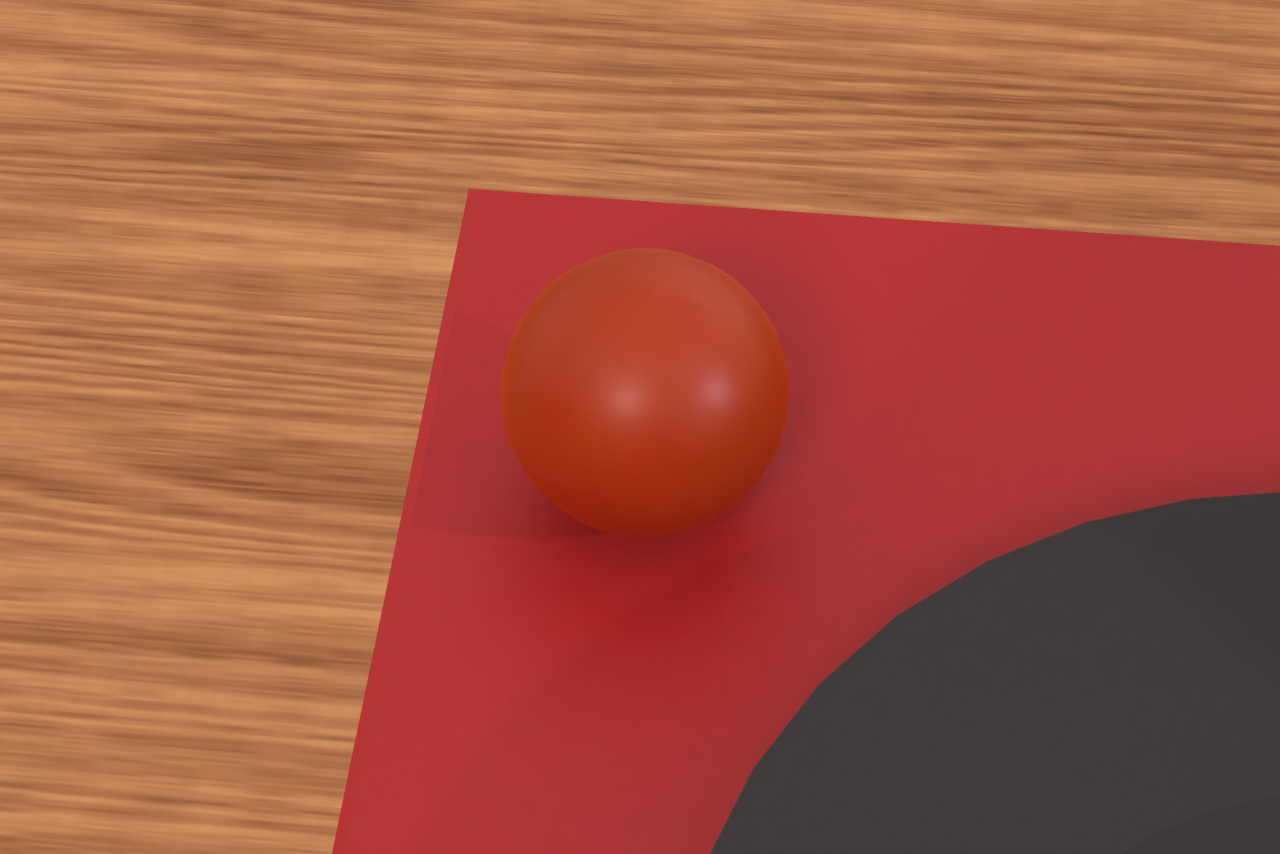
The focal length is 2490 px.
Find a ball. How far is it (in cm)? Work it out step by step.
Location: (645, 392)
Endpoints: (645, 248), (645, 536)
Apparent size = 536 - 248 = 288 px
Physical size ≈ 3.9 cm
Depth = focal length * physical size / apparent size = 2490 * 3.9 / 288 = 33.7 cm
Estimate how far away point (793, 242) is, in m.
0.39
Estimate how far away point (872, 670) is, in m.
0.32
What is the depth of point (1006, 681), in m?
0.32
